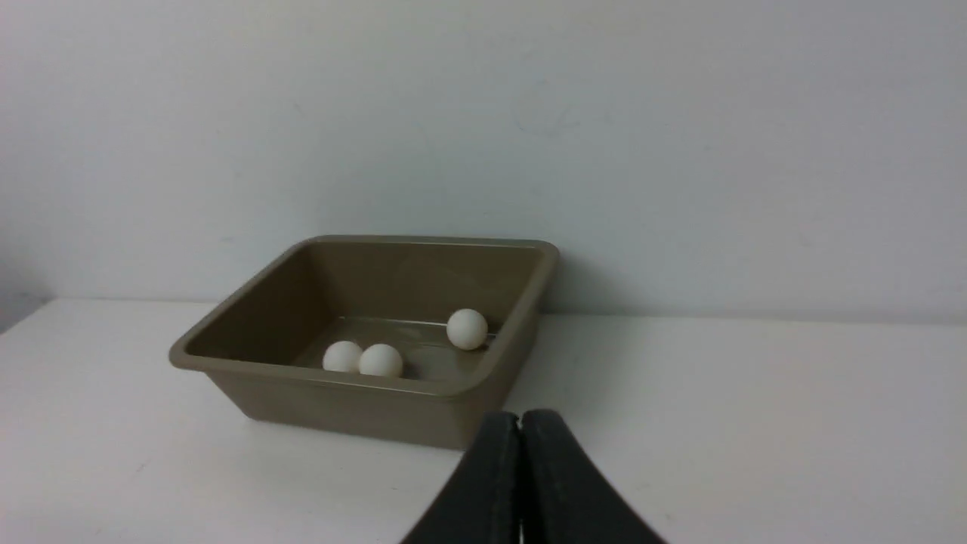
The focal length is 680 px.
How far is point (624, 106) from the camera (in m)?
0.572
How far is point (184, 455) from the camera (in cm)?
61.2
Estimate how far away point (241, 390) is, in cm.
60.2
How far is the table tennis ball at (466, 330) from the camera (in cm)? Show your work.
Actual size ~ 4.0 cm
Edge pixels: (466, 308), (466, 350)
Apparent size = 350 - 308 = 42 px
Distance = focal length * actual size / apparent size = 680 * 4.0 / 42 = 64.8 cm
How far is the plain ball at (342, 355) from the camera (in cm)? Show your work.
Actual size ~ 3.3 cm
Edge pixels: (324, 354), (360, 357)
Apparent size = sqrt((360 - 324)**2 + (357 - 354)**2) = 36 px
Distance = focal length * actual size / apparent size = 680 * 3.3 / 36 = 62.3 cm
